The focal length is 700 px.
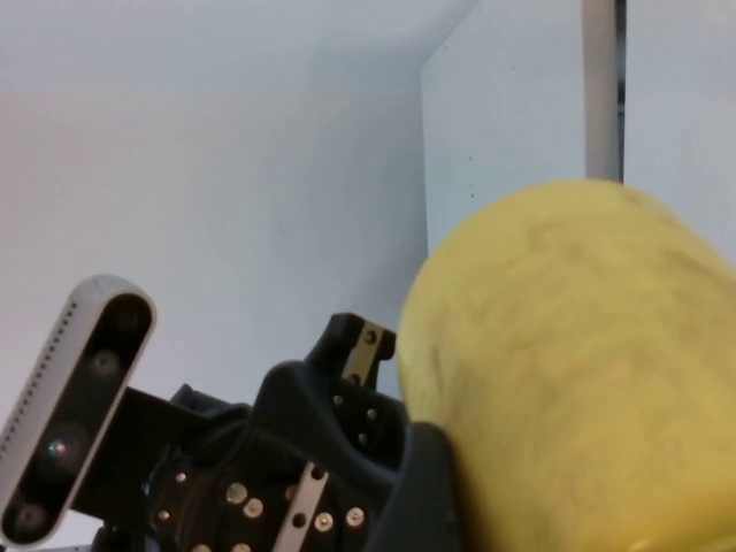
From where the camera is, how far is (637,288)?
113mm

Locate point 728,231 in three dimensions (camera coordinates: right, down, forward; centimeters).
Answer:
(24.3, -4.0, 47.2)

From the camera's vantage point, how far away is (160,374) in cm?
121.1

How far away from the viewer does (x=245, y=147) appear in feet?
3.924

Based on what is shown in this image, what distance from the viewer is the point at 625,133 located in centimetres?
59.1

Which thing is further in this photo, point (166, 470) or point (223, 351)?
point (223, 351)

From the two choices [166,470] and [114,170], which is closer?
[166,470]

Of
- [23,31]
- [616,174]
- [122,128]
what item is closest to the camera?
[616,174]

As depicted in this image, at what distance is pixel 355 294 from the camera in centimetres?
127.4

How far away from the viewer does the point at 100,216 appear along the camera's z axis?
1.155 metres

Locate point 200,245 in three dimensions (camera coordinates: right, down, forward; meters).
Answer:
(-0.284, -0.078, 1.201)

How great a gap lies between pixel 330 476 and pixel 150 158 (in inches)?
42.22

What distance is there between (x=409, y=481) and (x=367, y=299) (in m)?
1.187

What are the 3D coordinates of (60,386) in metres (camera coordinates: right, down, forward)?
(-0.097, 0.031, 0.224)

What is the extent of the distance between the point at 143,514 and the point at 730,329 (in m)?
0.202

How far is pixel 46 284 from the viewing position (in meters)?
1.151

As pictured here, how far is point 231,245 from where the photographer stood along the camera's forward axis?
1214 mm

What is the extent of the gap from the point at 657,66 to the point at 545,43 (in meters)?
0.214

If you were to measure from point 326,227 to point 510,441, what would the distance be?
3.779ft

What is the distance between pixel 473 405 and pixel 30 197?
116.3cm

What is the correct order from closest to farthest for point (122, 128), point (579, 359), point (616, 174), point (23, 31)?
point (579, 359)
point (616, 174)
point (23, 31)
point (122, 128)

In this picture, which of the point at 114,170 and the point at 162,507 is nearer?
the point at 162,507

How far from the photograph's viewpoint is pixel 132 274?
1180 mm
